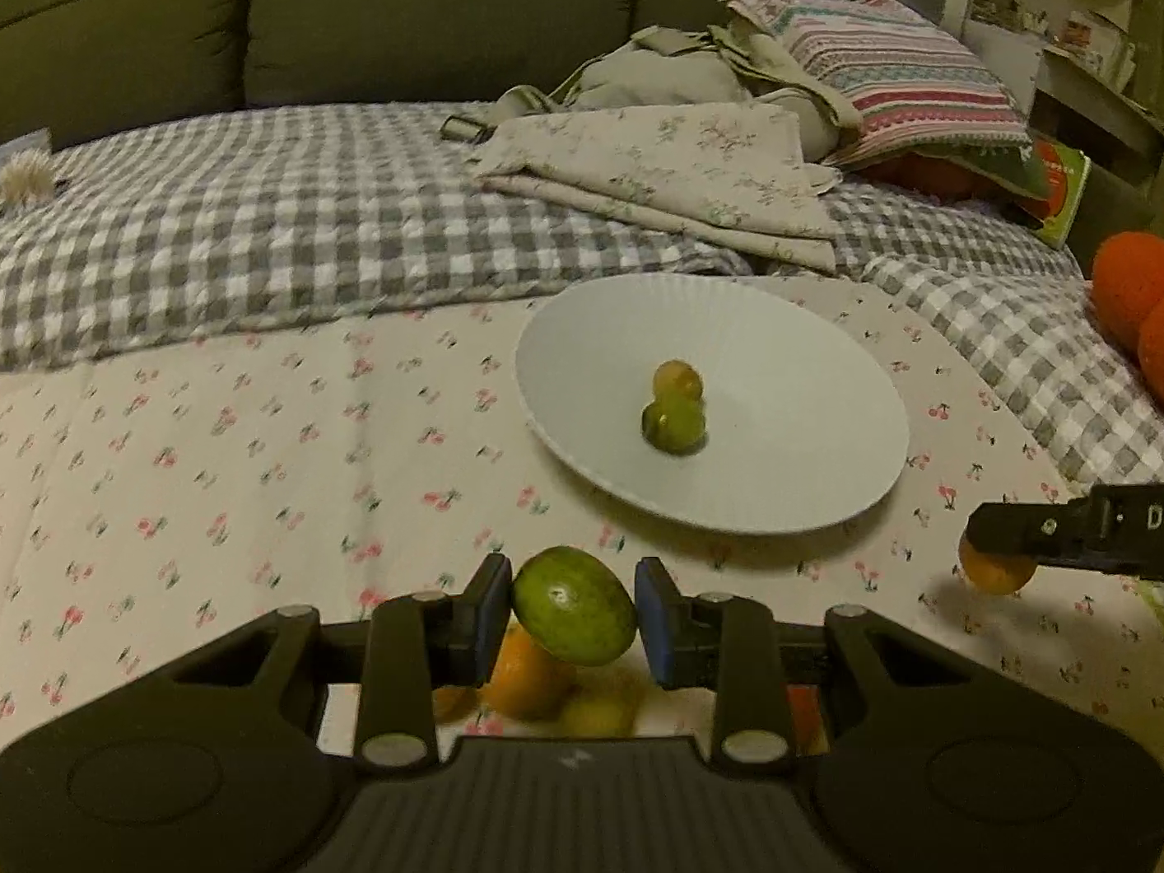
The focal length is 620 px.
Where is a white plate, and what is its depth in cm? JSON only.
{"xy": [803, 416], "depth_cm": 33.4}
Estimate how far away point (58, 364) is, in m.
0.321
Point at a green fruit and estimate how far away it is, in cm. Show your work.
Location: (570, 601)
Opposite edges: (528, 560), (622, 654)
Size in the image = sqrt((622 - 528)^2 + (654 - 560)^2) = 133 px
True size ≈ 3.3 cm
Distance = focal length * true size / size in the image = 620 * 3.3 / 133 = 15.4 cm
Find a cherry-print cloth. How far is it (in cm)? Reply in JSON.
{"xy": [122, 509], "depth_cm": 25.1}
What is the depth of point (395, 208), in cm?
41.4
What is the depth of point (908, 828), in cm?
4.3
